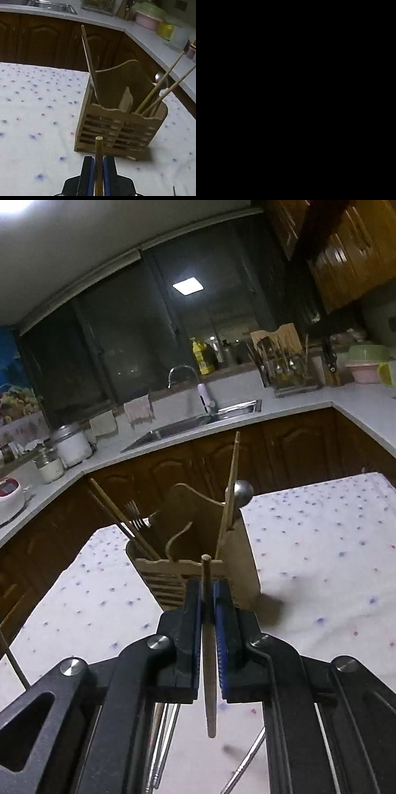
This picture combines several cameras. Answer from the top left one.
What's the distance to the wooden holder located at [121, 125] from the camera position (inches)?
13.5in
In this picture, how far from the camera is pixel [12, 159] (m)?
0.310m
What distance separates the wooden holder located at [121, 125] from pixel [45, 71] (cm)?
35.3cm
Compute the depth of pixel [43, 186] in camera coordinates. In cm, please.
28.9cm
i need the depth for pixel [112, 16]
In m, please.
1.645m
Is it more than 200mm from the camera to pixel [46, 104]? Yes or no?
yes
